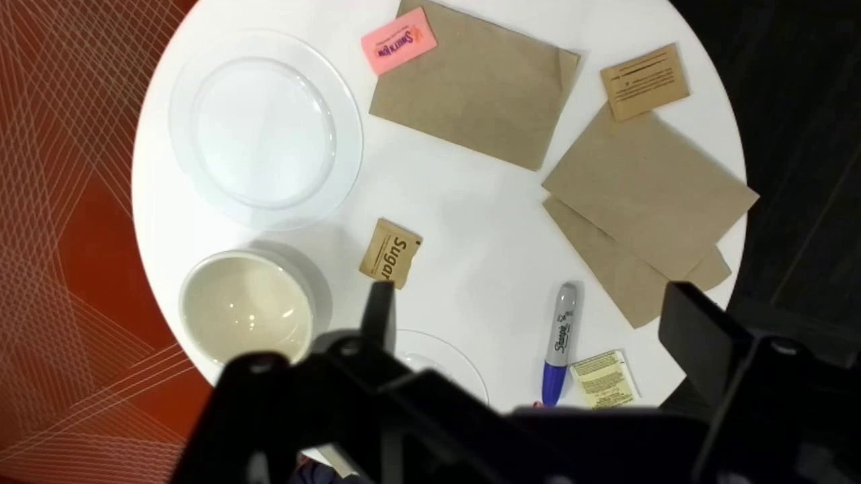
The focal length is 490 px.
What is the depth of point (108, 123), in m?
0.717
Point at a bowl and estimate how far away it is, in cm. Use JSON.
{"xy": [246, 301], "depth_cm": 51.3}
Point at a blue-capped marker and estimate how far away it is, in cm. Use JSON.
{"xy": [566, 300], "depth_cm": 49.0}
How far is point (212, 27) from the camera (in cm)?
42.9
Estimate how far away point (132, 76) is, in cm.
69.8
